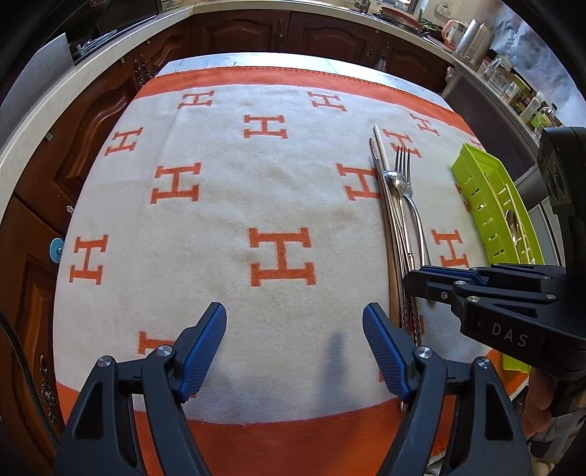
From the camera's point of view, is the surface at (300, 175) or the surface at (412, 78) farther away?
The surface at (412, 78)
From the camera's point of view, is the surface at (430, 292) or the surface at (467, 168) farther away?
The surface at (467, 168)
From the camera's point of view, is the surface at (393, 94) or the surface at (337, 420) farther away?
The surface at (393, 94)
